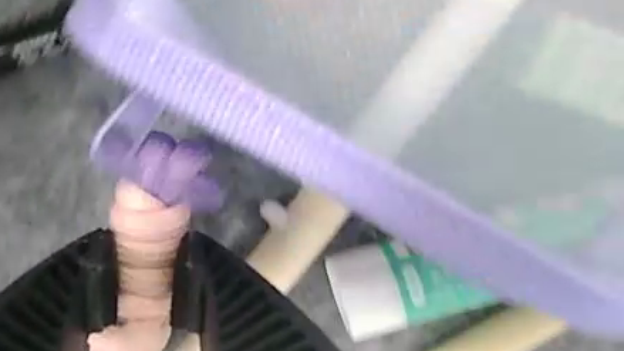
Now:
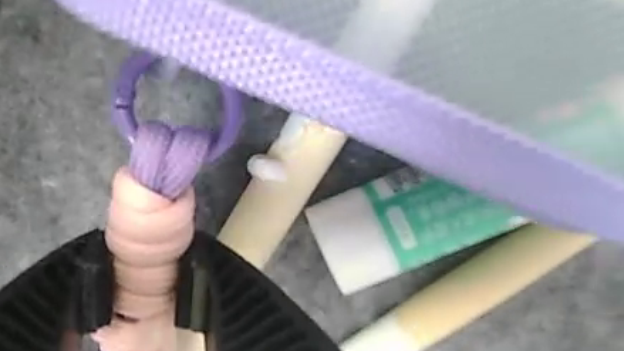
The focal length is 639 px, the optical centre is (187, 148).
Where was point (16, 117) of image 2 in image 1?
[75, 177]
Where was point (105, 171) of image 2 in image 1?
hidden
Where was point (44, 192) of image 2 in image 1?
hidden
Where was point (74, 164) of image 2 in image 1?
hidden
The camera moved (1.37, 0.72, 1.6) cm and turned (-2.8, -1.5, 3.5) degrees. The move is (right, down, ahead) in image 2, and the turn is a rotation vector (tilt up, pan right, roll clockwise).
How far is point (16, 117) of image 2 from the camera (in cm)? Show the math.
In image 1: (75, 177)
Lens distortion: small
Without the rotation = (75, 177) rotated by (2.8, 1.5, -3.5) degrees = (93, 152)
Shift in x = 93 - 16 = 77 px
Pixels from centre = 93 - 187 = -94 px
Depth = (focal length * move right - pixels from centre * move ahead) / shift = (639 * 1.37 - (-94) * 1.6) / 77 = (875.43 - (-150.4)) / 77 = 1025.83 / 77 = 13.3 cm
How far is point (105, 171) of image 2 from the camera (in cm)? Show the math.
In image 1: hidden, so can't triangulate
Depth ≈ 13.9 cm
